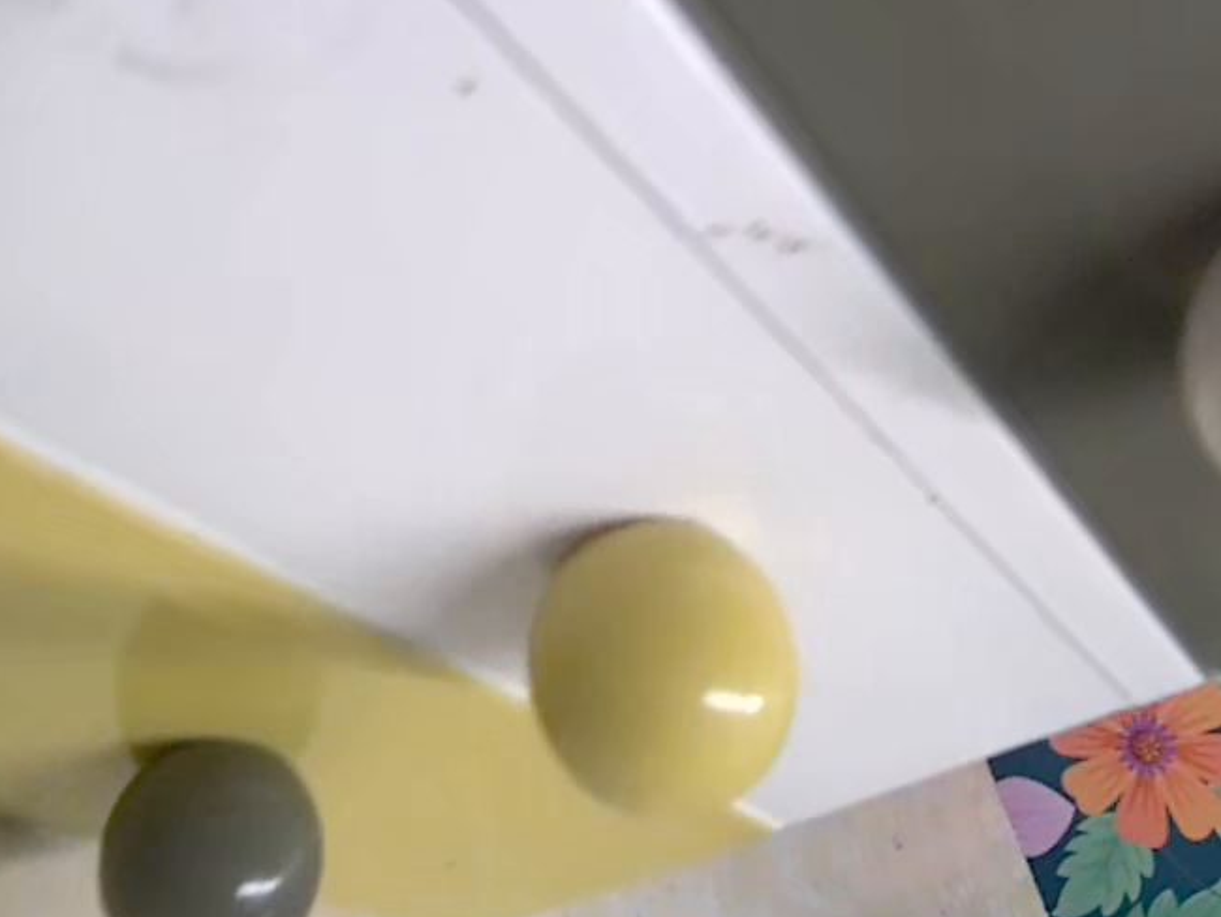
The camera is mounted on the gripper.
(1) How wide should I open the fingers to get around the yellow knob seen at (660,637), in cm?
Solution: To grasp the yellow knob seen at (660,637), the gripper must open about 2.6cm.
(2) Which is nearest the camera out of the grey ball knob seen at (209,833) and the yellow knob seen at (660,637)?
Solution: The grey ball knob seen at (209,833) and the yellow knob seen at (660,637) differ in depth, and the closer of them is the yellow knob.
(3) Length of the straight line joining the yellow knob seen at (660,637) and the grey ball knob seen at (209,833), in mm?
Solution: distance from the yellow knob seen at (660,637) to the grey ball knob seen at (209,833) is roughly 70mm
